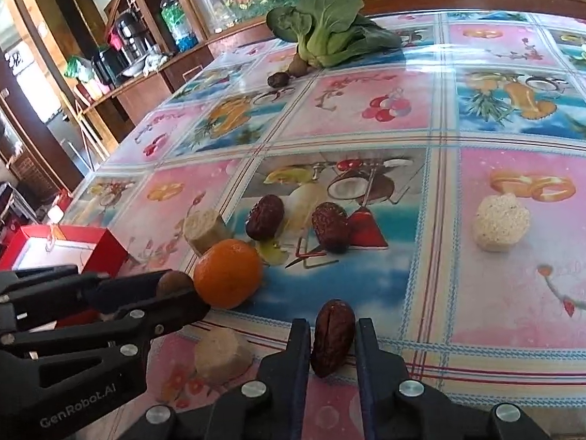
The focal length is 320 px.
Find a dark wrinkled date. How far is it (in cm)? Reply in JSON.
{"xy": [336, 319], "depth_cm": 11.8}
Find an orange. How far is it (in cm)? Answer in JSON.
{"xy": [227, 274], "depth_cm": 13.1}
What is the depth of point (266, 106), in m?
0.292
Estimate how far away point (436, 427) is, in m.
0.061
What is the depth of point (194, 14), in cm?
98.0
